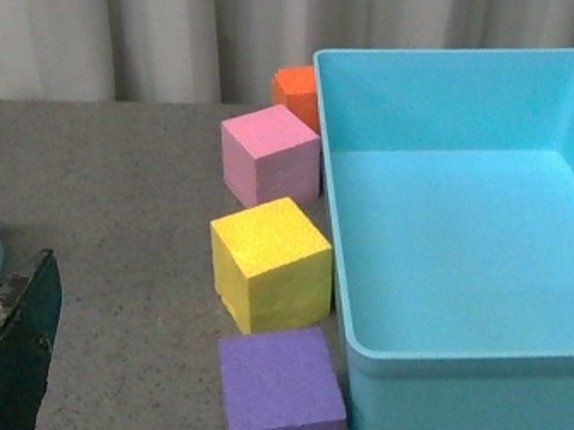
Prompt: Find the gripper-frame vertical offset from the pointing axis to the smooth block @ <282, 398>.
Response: down by 22.3 cm

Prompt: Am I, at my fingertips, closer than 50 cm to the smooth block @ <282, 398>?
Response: yes

